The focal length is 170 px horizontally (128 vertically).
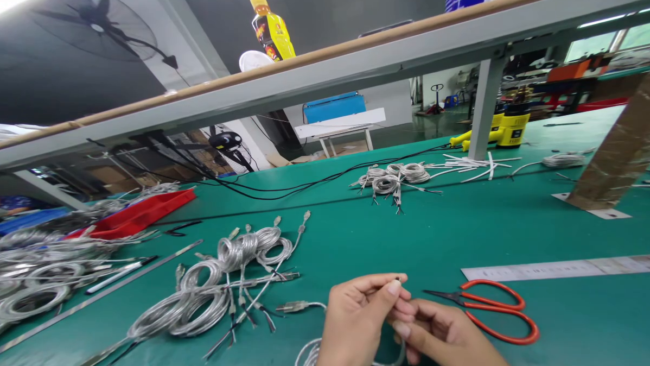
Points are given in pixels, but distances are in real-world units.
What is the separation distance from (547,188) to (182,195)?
5.096 ft

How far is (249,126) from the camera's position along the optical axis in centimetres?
276.1

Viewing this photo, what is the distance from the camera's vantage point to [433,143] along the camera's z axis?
2.790ft

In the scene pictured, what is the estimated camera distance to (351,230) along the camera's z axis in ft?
1.423

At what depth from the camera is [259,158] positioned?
2.909 meters

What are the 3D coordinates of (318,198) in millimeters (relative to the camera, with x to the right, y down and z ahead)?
(-20, 74, 651)

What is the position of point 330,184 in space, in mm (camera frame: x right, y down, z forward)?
(30, 8, 721)

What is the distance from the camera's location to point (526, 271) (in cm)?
24.0

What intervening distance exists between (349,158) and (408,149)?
329mm

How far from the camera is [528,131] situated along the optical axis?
747 mm

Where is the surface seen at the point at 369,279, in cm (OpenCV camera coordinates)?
(5.1, 14.2, 19.0)

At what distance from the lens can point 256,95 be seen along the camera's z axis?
0.869 feet

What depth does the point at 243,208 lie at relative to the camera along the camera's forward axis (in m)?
0.775

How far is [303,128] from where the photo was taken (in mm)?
2532
